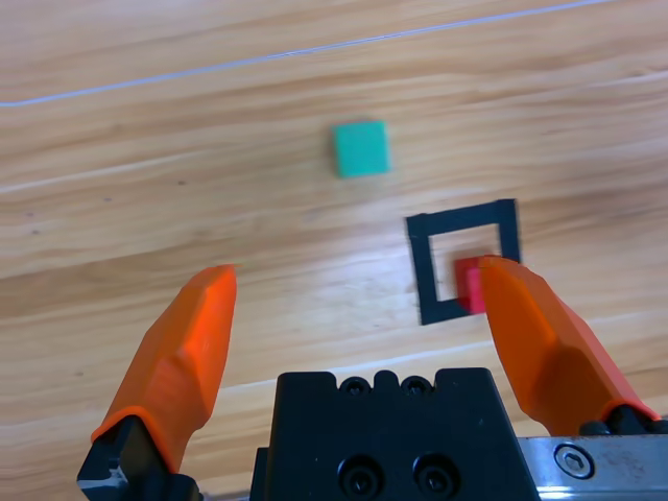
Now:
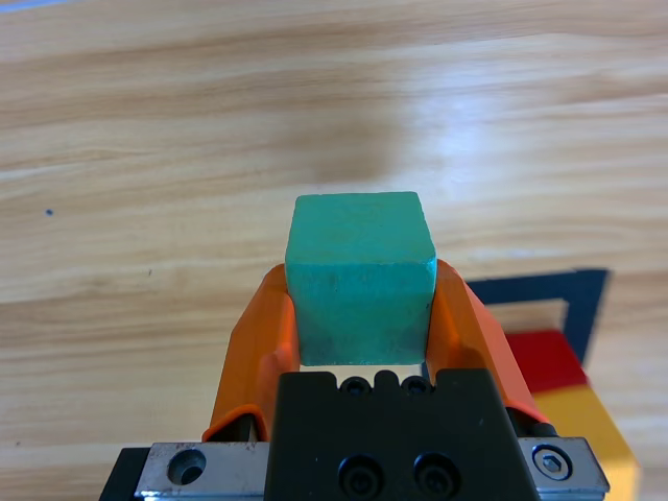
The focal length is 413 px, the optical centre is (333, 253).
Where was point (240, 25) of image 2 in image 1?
[303, 75]
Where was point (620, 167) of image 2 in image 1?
[501, 136]
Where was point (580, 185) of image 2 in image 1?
[483, 147]
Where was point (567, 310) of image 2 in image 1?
[499, 230]
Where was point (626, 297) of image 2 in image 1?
[531, 219]
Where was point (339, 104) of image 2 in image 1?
[352, 110]
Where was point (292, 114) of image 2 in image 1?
[328, 116]
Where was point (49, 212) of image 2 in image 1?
[181, 183]
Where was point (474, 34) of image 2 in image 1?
[414, 75]
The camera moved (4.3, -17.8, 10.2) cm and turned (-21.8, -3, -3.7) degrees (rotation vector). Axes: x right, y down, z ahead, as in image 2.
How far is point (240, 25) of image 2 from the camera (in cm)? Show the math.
Match in image 1: (303, 75)
Lens distortion: small
Corrected for the turn = (303, 75) rotated by (21.8, 3, 3.7) degrees = (340, -162)
Disparity in y = -162 − 25 = -187 px
Pixels from centre = -162 − 253 = -415 px
Depth = (focal length × move down − pixels from centre × move ahead) ÷ disparity = (413 × (-17.8) − (-415) × 10.2) ÷ (-187) = (-7351.4 − (-4233)) ÷ (-187) = -3118.4 ÷ (-187) = 16.7 cm
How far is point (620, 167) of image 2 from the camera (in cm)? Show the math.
Match in image 1: (501, 136)
Lens distortion: small
Corrected for the turn = (501, 136) rotated by (21.8, 3, 3.7) degrees = (581, -56)
Disparity in y = -56 − 167 = -223 px
Pixels from centre = -56 − 253 = -309 px
Depth = (focal length × move down − pixels from centre × move ahead) ÷ disparity = (413 × (-17.8) − (-309) × 10.2) ÷ (-223) = (-7351.4 − (-3151.8)) ÷ (-223) = -4199.6 ÷ (-223) = 18.8 cm
